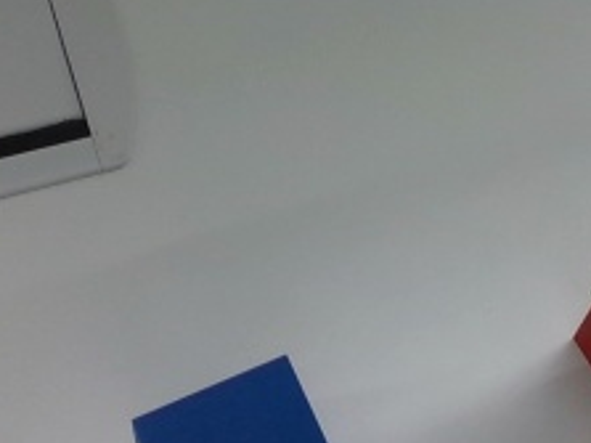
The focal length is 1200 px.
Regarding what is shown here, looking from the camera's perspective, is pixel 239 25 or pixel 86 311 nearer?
pixel 86 311

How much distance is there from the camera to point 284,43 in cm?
46.7

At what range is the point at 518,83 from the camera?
45.5 centimetres

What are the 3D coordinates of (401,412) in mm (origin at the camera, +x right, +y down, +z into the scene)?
(36, 64, 408)

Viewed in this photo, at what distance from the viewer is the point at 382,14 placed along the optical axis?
47.0 centimetres

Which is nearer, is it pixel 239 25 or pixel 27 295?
pixel 27 295

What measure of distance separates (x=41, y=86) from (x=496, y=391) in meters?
0.205

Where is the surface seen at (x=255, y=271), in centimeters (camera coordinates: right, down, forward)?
(-1.4, 1.8, 43.0)

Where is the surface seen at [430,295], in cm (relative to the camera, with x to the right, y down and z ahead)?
(4.8, 2.6, 42.4)

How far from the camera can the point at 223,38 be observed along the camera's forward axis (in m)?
0.469

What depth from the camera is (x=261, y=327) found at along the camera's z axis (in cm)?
42.2

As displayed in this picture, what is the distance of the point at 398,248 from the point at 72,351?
0.117 metres

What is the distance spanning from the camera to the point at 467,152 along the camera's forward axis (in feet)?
1.458

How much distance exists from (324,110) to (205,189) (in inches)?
2.14

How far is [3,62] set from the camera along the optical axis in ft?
1.539

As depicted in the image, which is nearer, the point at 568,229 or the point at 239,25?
the point at 568,229

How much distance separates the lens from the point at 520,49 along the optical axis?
0.461 meters

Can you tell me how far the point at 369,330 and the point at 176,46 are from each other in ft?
0.450

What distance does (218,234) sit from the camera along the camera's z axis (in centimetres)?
43.6

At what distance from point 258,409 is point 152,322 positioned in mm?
83

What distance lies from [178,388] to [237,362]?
0.83 inches
